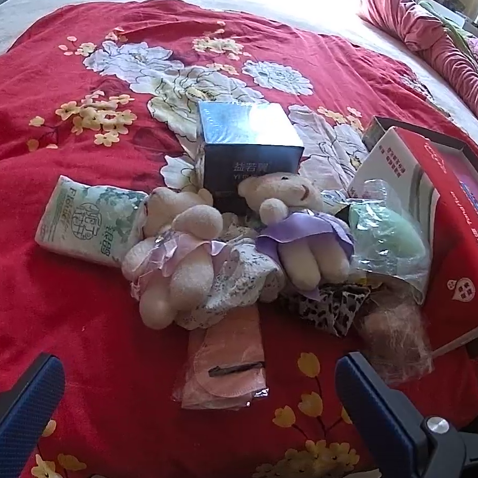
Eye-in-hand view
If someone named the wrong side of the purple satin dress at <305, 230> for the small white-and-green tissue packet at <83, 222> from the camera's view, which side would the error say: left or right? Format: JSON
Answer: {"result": "right"}
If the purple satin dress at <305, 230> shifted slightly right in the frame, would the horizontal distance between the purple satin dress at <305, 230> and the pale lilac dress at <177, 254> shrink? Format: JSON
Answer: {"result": "no"}
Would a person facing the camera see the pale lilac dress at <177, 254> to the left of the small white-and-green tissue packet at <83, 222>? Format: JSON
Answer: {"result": "yes"}
